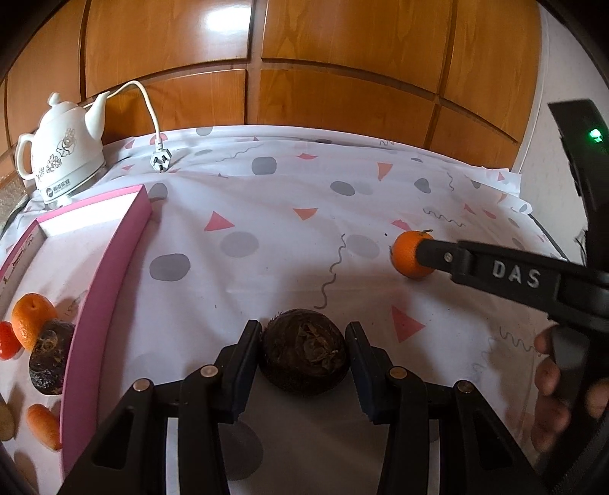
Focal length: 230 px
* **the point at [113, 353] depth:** 94 millimeters
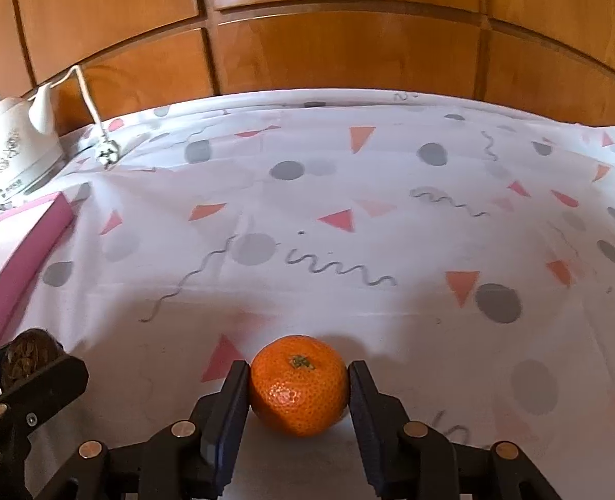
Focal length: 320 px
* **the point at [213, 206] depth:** 239 millimeters
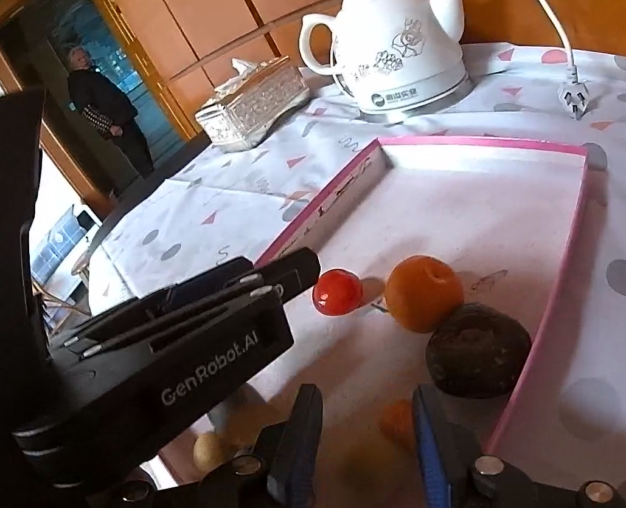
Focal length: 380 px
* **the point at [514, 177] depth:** 242 millimeters
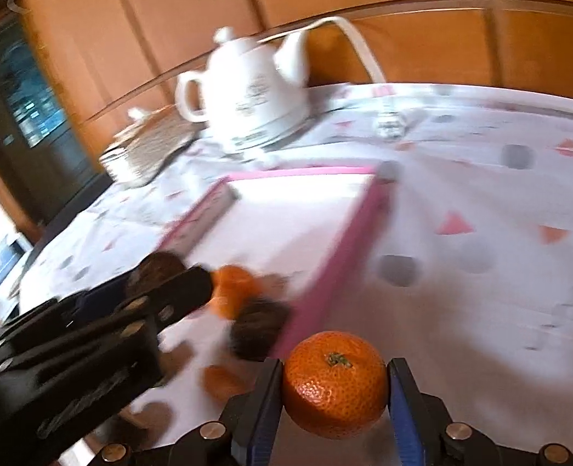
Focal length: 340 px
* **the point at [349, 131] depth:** 431 millimeters
